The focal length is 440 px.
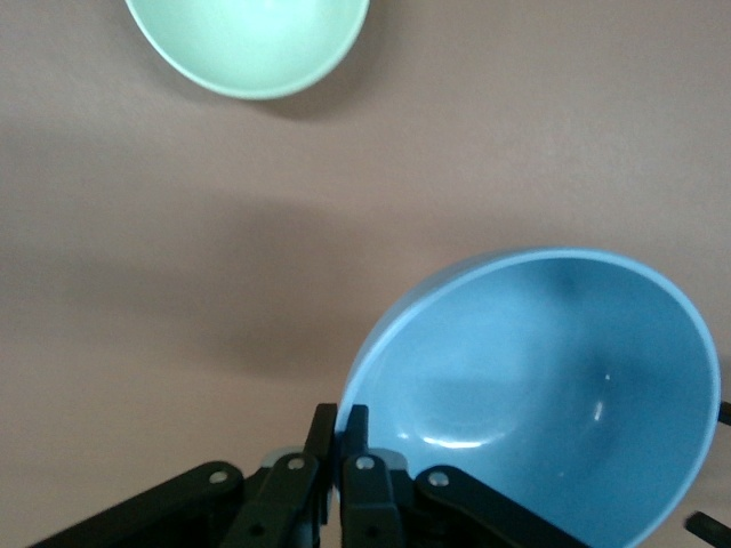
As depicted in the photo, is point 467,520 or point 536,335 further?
point 536,335

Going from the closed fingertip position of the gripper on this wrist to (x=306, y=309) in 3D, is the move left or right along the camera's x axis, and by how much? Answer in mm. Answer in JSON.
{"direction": "left", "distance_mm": 38}

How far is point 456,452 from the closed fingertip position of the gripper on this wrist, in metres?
0.063

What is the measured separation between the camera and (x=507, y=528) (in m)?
0.093

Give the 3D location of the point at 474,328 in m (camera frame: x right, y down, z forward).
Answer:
(0.044, 0.021, 0.185)

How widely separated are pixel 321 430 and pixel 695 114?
36.6 cm

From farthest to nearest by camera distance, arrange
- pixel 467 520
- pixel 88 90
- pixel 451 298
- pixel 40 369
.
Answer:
1. pixel 40 369
2. pixel 88 90
3. pixel 451 298
4. pixel 467 520

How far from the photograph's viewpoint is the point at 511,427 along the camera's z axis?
0.199 meters

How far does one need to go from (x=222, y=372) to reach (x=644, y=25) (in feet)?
1.331

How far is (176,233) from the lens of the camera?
0.322 metres

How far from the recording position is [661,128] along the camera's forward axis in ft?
1.086

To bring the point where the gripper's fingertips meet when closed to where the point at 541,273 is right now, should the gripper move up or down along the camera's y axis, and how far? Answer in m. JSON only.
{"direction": "up", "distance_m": 0.064}

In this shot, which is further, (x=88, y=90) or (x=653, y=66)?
(x=653, y=66)

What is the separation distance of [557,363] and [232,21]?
0.912 feet

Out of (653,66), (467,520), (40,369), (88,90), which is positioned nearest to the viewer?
(467,520)

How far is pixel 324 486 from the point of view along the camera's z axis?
129 mm

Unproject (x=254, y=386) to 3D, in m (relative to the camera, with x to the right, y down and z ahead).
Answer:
(-0.094, 0.088, 0.360)

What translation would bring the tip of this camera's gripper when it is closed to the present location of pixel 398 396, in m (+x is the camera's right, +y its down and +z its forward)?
(0.023, -0.011, 0.029)

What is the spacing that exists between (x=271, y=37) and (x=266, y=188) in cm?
9.9

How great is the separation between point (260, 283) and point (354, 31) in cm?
18.5

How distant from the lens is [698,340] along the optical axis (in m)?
0.146

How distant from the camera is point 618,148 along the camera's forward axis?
0.332 meters

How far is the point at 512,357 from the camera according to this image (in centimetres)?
19.1

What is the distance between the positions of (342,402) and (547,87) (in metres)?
0.285

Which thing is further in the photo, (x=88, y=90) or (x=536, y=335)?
(x=88, y=90)

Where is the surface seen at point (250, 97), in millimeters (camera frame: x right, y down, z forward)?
(-67, -103, 251)

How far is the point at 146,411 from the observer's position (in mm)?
358
